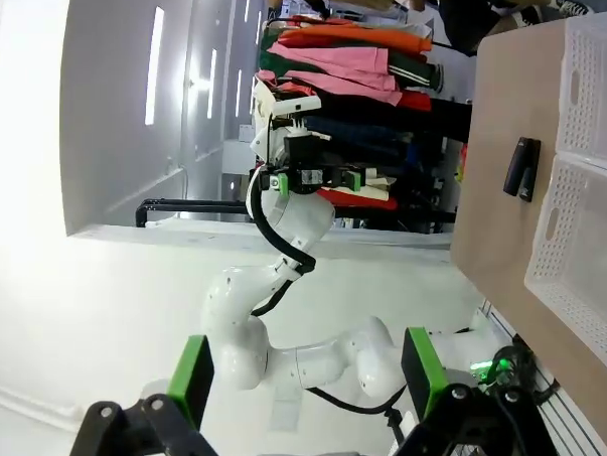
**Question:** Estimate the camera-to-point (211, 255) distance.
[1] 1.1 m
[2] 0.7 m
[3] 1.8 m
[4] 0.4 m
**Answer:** 3

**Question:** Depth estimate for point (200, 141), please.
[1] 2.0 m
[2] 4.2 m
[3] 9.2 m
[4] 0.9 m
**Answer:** 2

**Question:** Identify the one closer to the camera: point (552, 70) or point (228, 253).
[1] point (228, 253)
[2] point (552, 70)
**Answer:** 2

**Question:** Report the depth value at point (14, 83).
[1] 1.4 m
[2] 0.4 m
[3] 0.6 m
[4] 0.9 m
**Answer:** 1

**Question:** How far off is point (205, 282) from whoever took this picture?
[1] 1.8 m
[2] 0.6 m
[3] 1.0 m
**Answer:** 1

